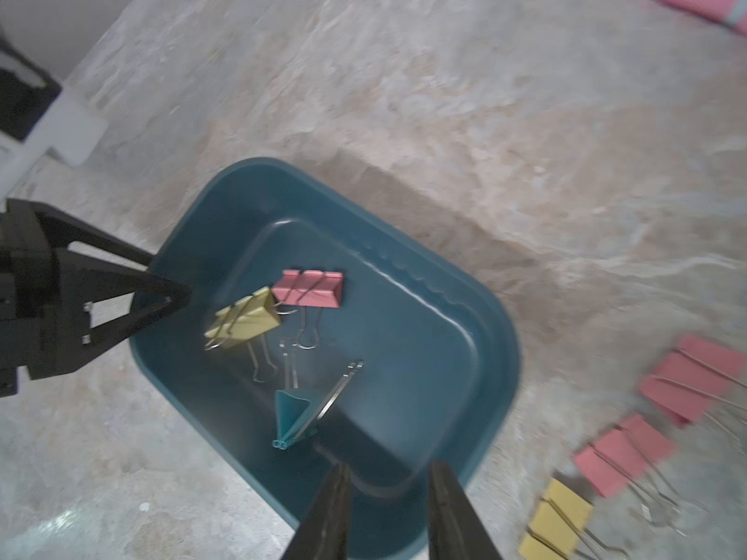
Question: Determine the axial distance between the fingertips and the yellow clip at pixel (244, 319).
A) 0.070 meters
B) 0.148 meters
Answer: B) 0.148 meters

Question: need to line up on the pink clip at pixel (609, 481), how much each way
A) right: 0.133 meters, then up: 0.091 meters
B) left: 0.133 meters, then up: 0.091 meters
C) right: 0.133 meters, then down: 0.091 meters
D) left: 0.133 meters, then down: 0.091 meters
Answer: C) right: 0.133 meters, then down: 0.091 meters

Question: By how much should the gripper move forward to bring its tips level with the pink clip at pixel (609, 481)?
A) 0.113 meters
B) 0.063 meters
C) 0.035 meters
Answer: B) 0.063 meters

Question: left/right distance from the fingertips to the yellow clip at pixel (244, 319)
A) right: 0.113 meters
B) left: 0.113 meters
Answer: B) left: 0.113 meters

